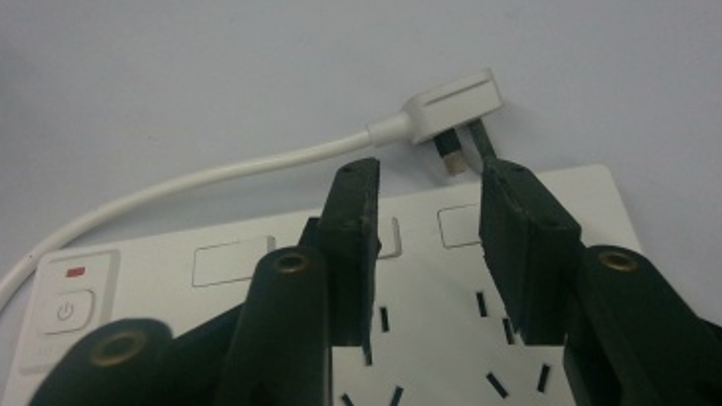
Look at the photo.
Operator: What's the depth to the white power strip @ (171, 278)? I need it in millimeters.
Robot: 150
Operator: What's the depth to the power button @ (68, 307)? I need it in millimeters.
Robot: 147
